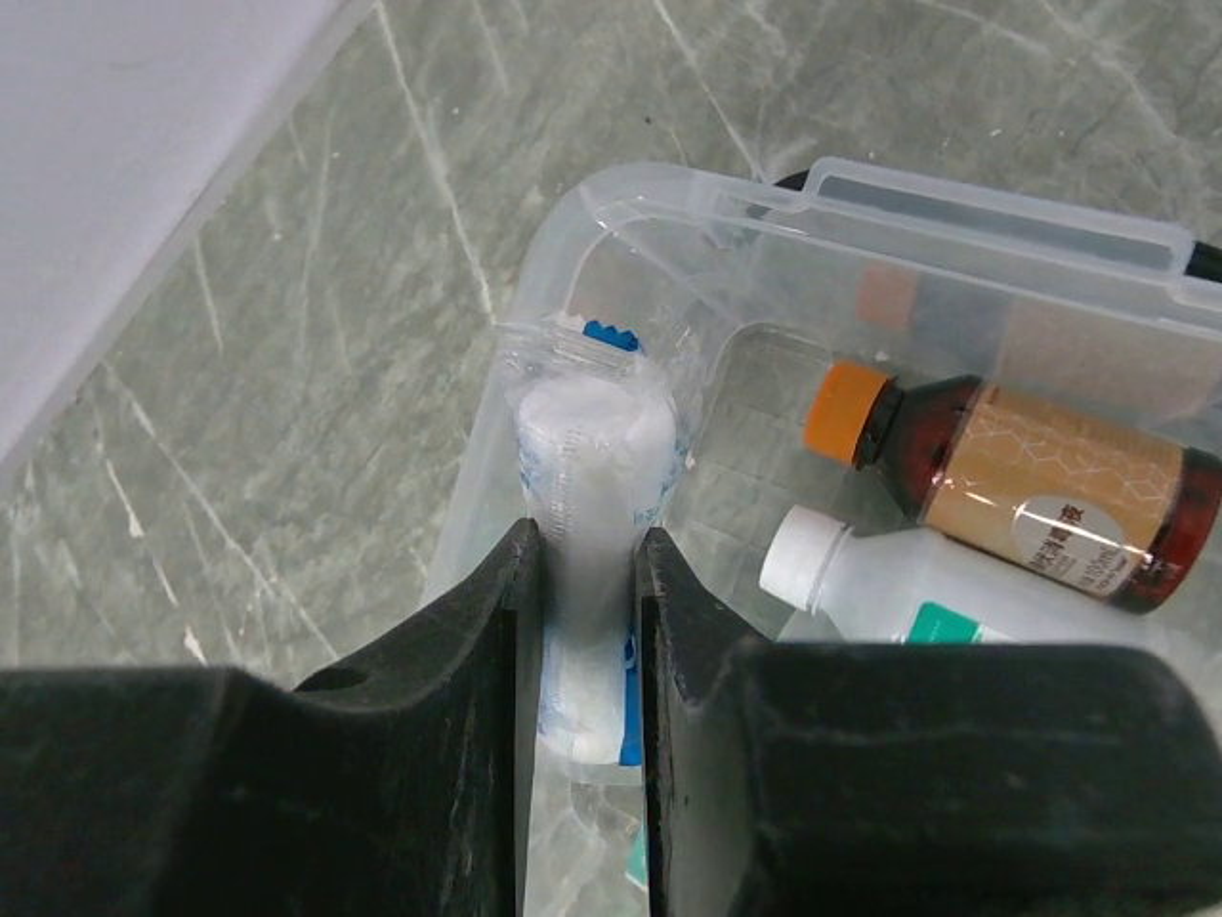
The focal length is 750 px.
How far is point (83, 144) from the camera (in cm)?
34.1
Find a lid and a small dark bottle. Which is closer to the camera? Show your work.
Lid: at (850, 390), depth ≈ 21.9 cm
Small dark bottle: at (1096, 505), depth ≈ 18.1 cm
Compare the depths: 18.1 < 21.9
Closer: small dark bottle
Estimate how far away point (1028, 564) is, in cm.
19.6
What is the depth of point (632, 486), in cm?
13.2
